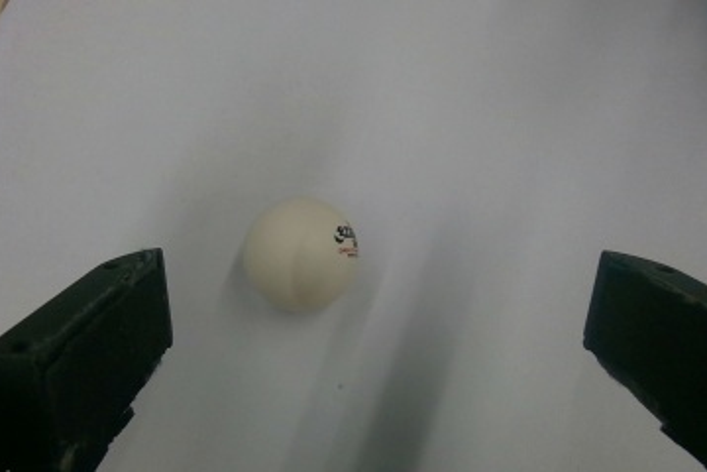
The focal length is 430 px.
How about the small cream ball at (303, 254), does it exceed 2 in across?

No

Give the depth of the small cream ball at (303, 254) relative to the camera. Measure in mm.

The camera sees the small cream ball at (303, 254) at a depth of 140 mm.

